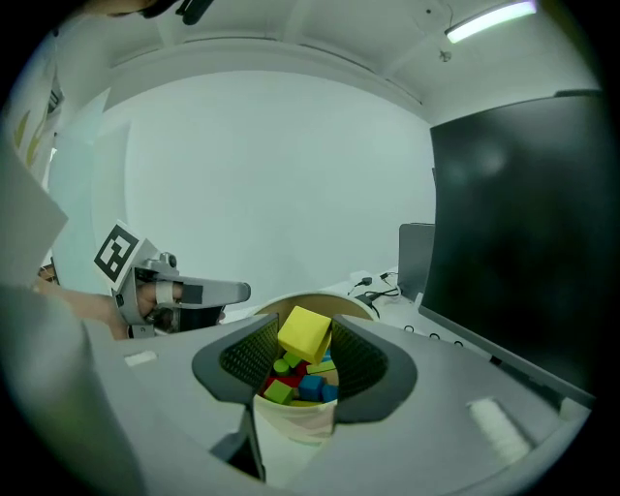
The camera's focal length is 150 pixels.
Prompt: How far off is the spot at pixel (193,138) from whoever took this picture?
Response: 14.2 inches.

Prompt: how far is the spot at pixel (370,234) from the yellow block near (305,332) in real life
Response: 22.4 inches.

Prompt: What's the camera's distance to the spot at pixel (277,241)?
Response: 19.7 inches.

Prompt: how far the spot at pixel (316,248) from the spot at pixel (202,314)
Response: 17.0 inches.

